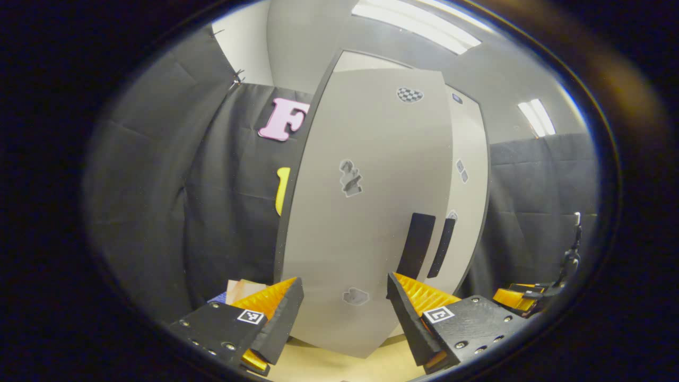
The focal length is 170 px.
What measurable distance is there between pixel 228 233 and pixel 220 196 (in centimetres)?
22.4

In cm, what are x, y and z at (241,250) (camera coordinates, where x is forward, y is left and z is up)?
(74.9, 53.1, -35.7)

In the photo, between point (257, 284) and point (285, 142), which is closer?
point (257, 284)

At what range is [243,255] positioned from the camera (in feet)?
2.458

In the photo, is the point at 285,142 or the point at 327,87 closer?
the point at 327,87

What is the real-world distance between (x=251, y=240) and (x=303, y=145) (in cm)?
72.5

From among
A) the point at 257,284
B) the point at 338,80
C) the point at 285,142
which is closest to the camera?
the point at 338,80

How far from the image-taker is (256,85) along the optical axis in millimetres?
812

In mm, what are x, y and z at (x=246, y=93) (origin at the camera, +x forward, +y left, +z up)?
(786, 596, 717)

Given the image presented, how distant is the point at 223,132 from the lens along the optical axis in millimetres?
729

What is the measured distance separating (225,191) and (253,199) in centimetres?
16.3

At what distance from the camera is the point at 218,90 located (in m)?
0.628

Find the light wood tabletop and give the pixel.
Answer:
[318,366]

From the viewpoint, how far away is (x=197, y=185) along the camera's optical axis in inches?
25.83

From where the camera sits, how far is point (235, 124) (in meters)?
0.764

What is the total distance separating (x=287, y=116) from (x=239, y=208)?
659mm

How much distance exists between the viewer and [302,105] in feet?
3.054

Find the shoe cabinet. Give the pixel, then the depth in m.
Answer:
(339, 69), 0.333 m

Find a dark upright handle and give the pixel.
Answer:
[416, 245]

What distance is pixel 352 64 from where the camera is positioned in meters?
0.324
